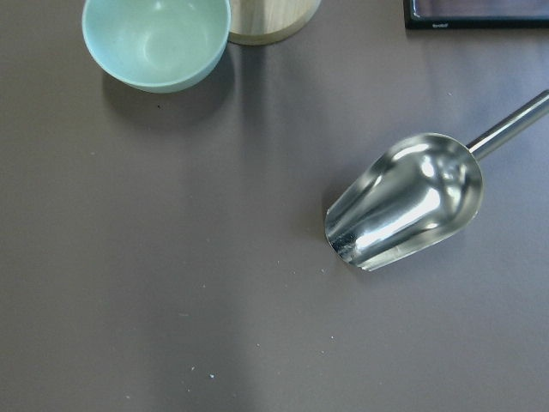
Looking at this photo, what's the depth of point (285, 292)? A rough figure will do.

The depth is 0.38 metres.

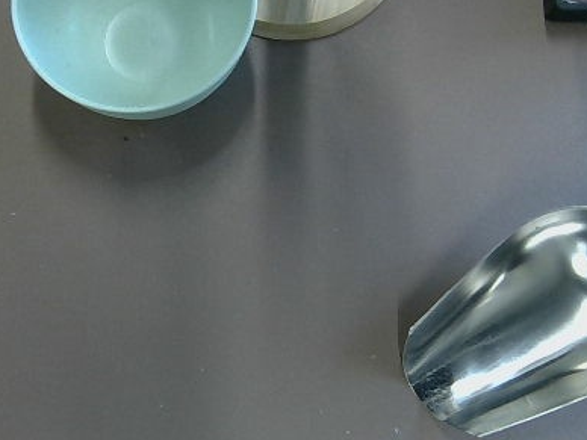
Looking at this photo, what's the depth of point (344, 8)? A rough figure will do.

The depth is 0.44 metres.

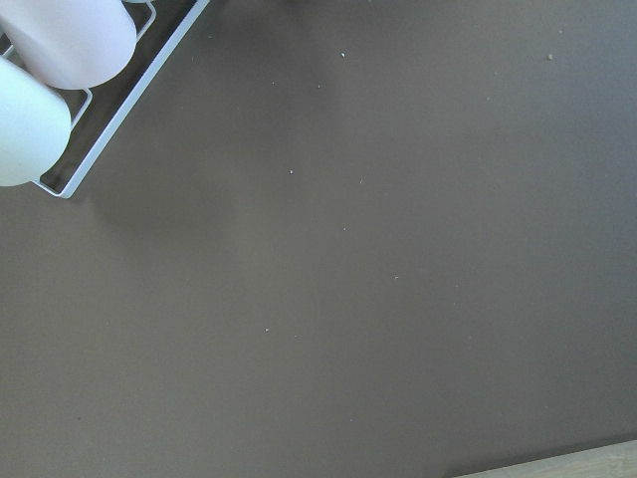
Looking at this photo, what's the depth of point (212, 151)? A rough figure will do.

The depth is 0.39 metres.

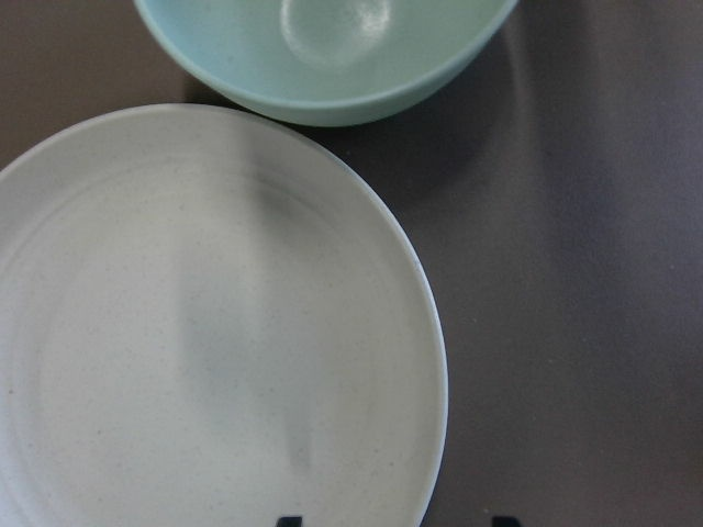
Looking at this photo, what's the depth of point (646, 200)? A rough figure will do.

The depth is 0.20 metres.

